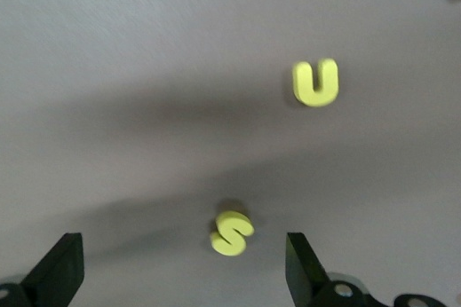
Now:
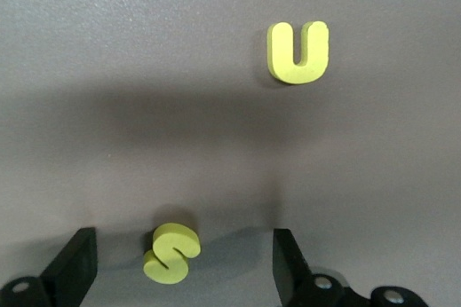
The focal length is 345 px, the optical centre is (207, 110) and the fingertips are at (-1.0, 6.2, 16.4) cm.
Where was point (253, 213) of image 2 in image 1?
[290, 201]
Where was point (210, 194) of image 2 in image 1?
[254, 187]
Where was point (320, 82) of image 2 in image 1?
[333, 104]
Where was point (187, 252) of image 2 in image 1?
[244, 231]
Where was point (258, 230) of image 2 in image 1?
[294, 214]
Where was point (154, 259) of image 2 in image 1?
[220, 238]
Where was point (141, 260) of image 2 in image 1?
[209, 238]
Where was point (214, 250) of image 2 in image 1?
[263, 230]
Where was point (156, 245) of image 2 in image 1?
[220, 227]
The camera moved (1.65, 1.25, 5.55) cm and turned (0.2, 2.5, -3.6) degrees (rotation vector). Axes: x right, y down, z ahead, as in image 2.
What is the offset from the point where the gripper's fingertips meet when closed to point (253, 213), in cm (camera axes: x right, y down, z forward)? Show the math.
Same point in image 1: (290, 201)
Lens distortion: small, but the point shifts too little to triangulate reliably
Estimated depth ≈ 15.3 cm
Right of the camera = (x − centre x) × depth / focal length = (253 − 207) × 15.3 / 345 = 2.0 cm
Down from the camera = (y − centre y) × depth / focal length = (213 − 110) × 15.3 / 345 = 4.6 cm
From the fingertips = (right, down, depth) − fingertips = (2.0, 4.6, 15.3) − (-1.0, 6.2, 16.4) = (3.0, -1.6, -1.1) cm
Between the fingers? maybe
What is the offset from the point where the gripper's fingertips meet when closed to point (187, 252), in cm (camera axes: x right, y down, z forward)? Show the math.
Same point in image 1: (244, 231)
Lens distortion: small
With the camera's turn undone = (244, 231) rotated by (-0.2, -2.5, 3.6) degrees = (221, 234)
Parallax in x = 221 − 187 = 34 px
Pixels from centre = 221 − 207 = 14 px
Depth = (focal length × move right − pixels from centre × move ahead) / parallax = (345 × 1.65 − 14 × 5.55) / 34 = (569.25 − 77.7) / 34 = 491.55 / 34 = 14.5 cm
Right of the camera = (x − centre x) × depth / focal length = (187 − 207) × 14.5 / 345 = -0.8 cm
Down from the camera = (y − centre y) × depth / focal length = (252 − 110) × 14.5 / 345 = 6.0 cm
From the fingertips = (right, down, depth) − fingertips = (-0.8, 6.0, 14.5) − (-1.0, 6.2, 16.4) = (0.2, -0.2, -1.9) cm
Between the fingers? yes
